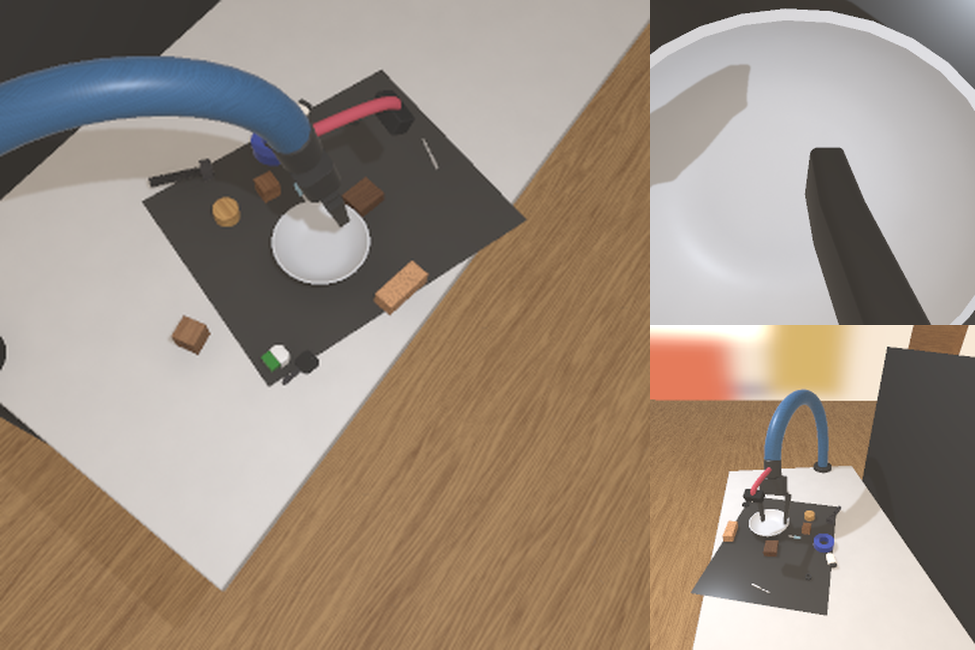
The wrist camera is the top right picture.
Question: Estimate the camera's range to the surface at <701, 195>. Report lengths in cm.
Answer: 21.1 cm

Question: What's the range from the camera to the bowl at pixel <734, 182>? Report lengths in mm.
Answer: 210 mm

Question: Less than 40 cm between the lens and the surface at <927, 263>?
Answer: yes

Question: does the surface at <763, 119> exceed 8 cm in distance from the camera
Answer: yes

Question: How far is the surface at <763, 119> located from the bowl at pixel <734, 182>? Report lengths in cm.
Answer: 2.5 cm

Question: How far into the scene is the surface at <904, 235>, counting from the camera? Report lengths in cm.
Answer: 21.8 cm

